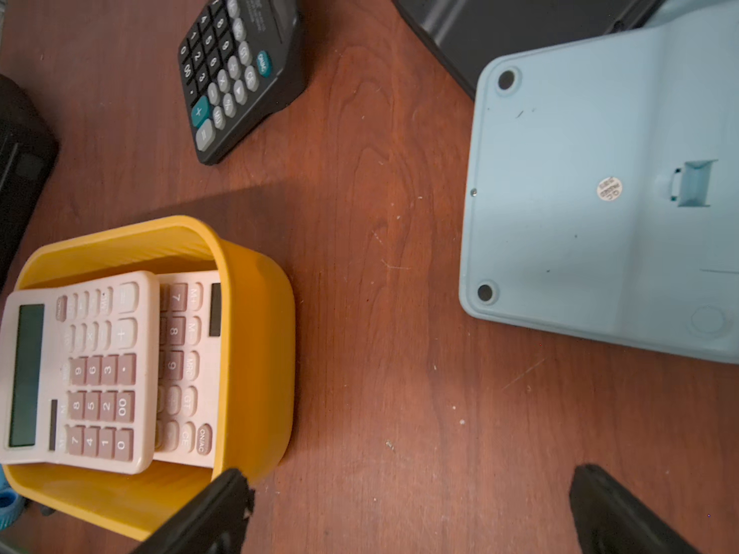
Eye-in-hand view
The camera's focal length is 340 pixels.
To centre the black plastic calculator at (240,48) in the photo, should the camera be panned right or left?
left
To get the black plastic calculator at (240,48) centred in the shot as soon as possible, should the camera turn right or left?
left
